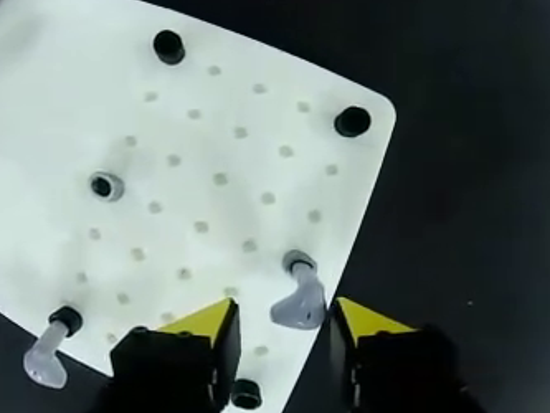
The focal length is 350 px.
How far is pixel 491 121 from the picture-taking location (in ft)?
0.51

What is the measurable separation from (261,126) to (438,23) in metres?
0.11

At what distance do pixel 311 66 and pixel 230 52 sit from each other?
0.03 metres

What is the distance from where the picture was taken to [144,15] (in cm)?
12.8

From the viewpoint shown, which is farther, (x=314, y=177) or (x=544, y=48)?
(x=544, y=48)

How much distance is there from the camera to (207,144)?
0.436 ft

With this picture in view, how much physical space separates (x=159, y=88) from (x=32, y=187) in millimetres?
70

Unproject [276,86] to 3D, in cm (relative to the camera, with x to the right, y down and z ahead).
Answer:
(0.0, -4.8, 13.6)

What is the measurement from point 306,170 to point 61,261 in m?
0.11

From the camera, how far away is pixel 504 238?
0.16 metres

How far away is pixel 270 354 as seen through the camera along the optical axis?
0.14 m

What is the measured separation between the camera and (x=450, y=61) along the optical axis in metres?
0.15

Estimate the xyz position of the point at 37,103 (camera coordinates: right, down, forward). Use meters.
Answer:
(-0.105, -0.042, 0.123)

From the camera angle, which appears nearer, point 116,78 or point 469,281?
point 116,78

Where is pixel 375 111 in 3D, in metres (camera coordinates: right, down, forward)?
(0.043, -0.040, 0.141)

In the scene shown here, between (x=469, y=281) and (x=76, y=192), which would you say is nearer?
(x=76, y=192)

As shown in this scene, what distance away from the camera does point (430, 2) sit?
150mm

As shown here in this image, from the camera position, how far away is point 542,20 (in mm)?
161

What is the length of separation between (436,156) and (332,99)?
57 mm

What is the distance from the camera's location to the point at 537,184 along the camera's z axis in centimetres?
15.9

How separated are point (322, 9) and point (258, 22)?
1.24 inches
